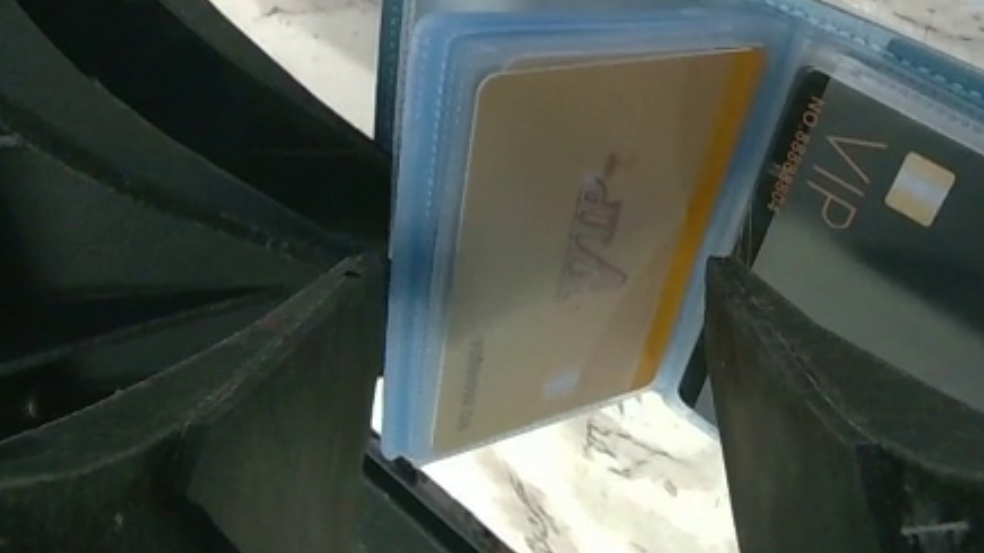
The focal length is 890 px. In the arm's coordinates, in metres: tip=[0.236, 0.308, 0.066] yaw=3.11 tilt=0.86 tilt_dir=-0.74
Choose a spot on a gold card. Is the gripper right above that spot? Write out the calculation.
Gold card: at (601, 154)
Where the gripper would land: (579, 258)
Offset right in the image ≈ 0.003 m
Offset up in the image ≈ 0.020 m
Image right, in the arm's axes = (cos(yaw), sin(yaw)) = (cos(3.11), sin(3.11)) = (-1.000, 0.032)
Image up, in the arm's axes = (-sin(yaw), cos(yaw)) = (-0.032, -1.000)
Move = offset right × image right + offset up × image up = 0.003 × (-1.000, 0.032) + 0.020 × (-0.032, -1.000) = (-0.004, -0.020) m
Target = tip + move = (0.236, 0.308) + (-0.004, -0.020) = (0.232, 0.288) m
Distance to move = √((-0.004)² + (-0.020)²) = 0.02040 m
Lined up (within 0.02 m)? 0.02040 ≥ 0.02, so no
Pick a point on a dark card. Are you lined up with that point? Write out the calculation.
Dark card: at (897, 233)
Where the gripper would land: (579, 258)
Offset right in the image ≈ 0.042 m
Offset up in the image ≈ 0.005 m
Image right, in the arm's axes = (cos(yaw), sin(yaw)) = (cos(3.11), sin(3.11)) = (-1.000, 0.032)
Image up, in the arm's axes = (-sin(yaw), cos(yaw)) = (-0.032, -1.000)
Move = offset right × image right + offset up × image up = 0.042 × (-1.000, 0.032) + 0.005 × (-0.032, -1.000) = (-0.042, -0.004) m
Target = tip + move = (0.236, 0.308) + (-0.042, -0.004) = (0.194, 0.304) m
Distance to move = √((-0.042)² + (-0.004)²) = 0.042 m
Lined up (within 0.02 m)? 0.042 ≥ 0.02, so no
